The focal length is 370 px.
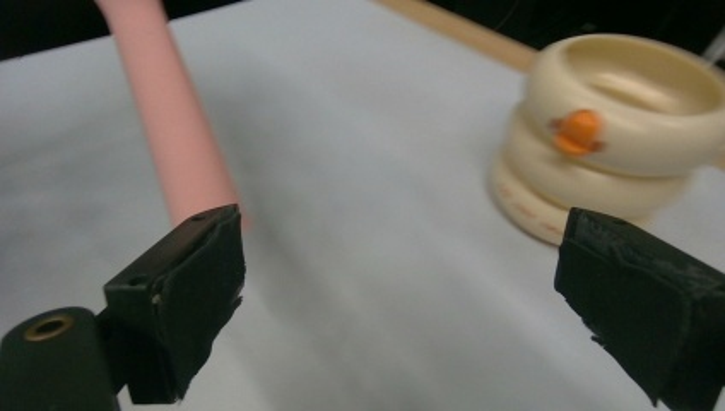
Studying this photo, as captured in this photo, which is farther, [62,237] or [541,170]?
[62,237]

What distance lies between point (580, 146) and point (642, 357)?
0.433 feet

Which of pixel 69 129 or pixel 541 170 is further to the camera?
pixel 69 129

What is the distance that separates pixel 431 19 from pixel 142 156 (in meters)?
0.402

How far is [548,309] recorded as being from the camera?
20.8cm

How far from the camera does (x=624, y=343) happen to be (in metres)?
0.072

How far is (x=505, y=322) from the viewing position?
7.94 inches

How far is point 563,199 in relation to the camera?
0.203 m

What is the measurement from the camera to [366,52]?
39.5 centimetres

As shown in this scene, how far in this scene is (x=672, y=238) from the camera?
0.244m

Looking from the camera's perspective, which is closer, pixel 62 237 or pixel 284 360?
pixel 284 360

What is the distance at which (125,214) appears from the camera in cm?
23.9

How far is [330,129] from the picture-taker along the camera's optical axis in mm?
305

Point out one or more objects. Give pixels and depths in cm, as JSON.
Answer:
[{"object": "cream cup", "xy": [616, 129], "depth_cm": 16.7}, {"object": "pink handle", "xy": [171, 120], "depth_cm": 14.9}]

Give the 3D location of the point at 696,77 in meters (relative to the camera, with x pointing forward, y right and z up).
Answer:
(0.193, 0.175, 0.066)

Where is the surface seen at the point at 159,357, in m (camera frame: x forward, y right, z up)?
(0.063, -0.034, -0.026)

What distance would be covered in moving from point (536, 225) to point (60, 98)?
38.9cm

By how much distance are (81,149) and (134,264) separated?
27.5cm
